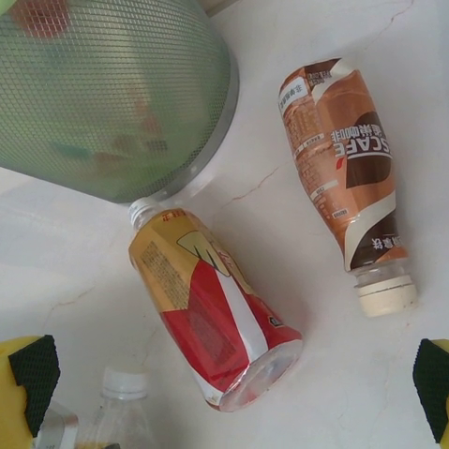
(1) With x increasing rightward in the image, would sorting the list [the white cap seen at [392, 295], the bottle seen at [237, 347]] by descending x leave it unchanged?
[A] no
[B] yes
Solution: [B] yes
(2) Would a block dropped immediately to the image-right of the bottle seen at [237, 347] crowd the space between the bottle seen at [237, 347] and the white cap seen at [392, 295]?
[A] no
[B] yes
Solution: [B] yes
